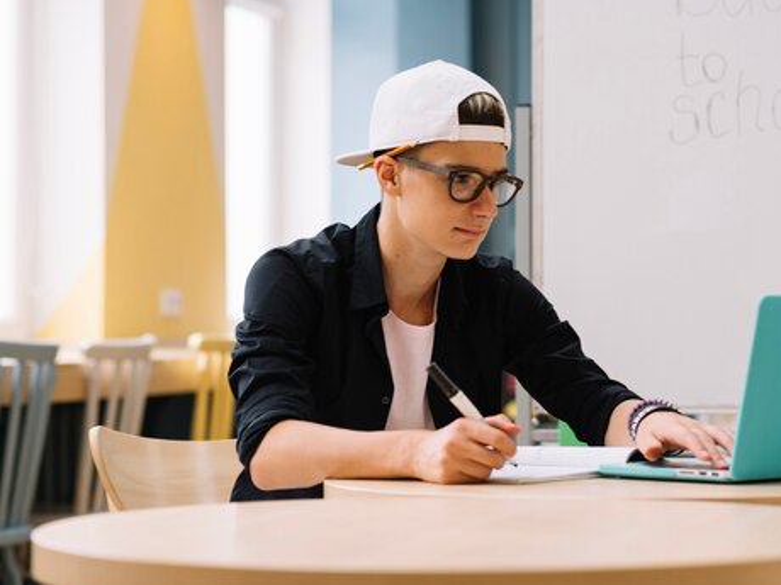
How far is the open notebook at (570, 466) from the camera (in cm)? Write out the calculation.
Edge pixels: (490, 479), (633, 450)
Physical span ≈ 15.8 cm
Apparent span = √((633 − 490)² + (479 − 450)²) = 146 px
Focal length ≈ 1730 px
Depth = focal length × physical span ÷ apparent span = 1730 × 15.8 ÷ 146 = 187.2 cm
